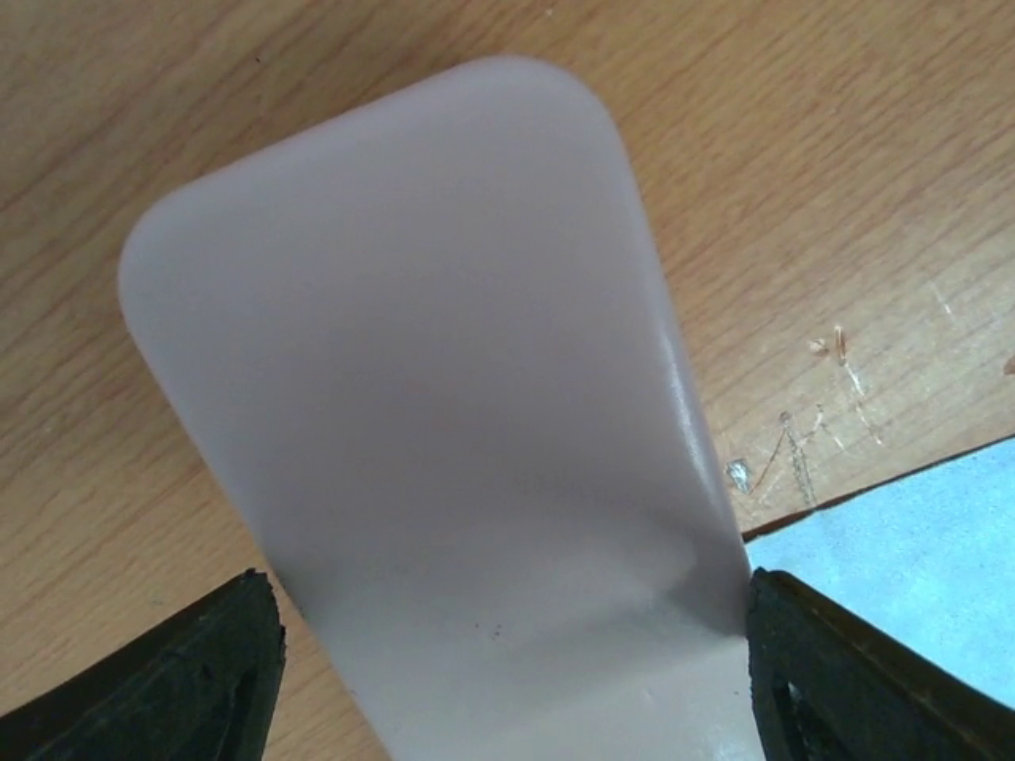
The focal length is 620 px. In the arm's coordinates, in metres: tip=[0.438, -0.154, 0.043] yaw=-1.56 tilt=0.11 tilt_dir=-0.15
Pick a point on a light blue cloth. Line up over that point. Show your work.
Light blue cloth: pixel (914, 554)
Spot straight below the gripper: (510, 605)
Offset right in the image ≈ 0.085 m
Offset up in the image ≈ -0.013 m (as if seen from straight overhead; perspective puts the point's pixel above the landing spot)
Image right, in the arm's axes = (cos(yaw), sin(yaw)) = (cos(-1.56), sin(-1.56)) = (0.011, -1.000)
Image up, in the arm's axes = (-sin(yaw), cos(yaw)) = (1.000, 0.011)
Move = offset right × image right + offset up × image up = 0.085 × (0.011, -1.000) + (-0.013) × (1.000, 0.011) = (-0.012, -0.085) m
Target = tip + move = (0.438, -0.154) + (-0.012, -0.085) = (0.426, -0.239) m
Distance to move = √((-0.012)² + (-0.085)²) = 0.086 m
Lined up already (within 0.02 m)? 0.086 ≥ 0.02, so no
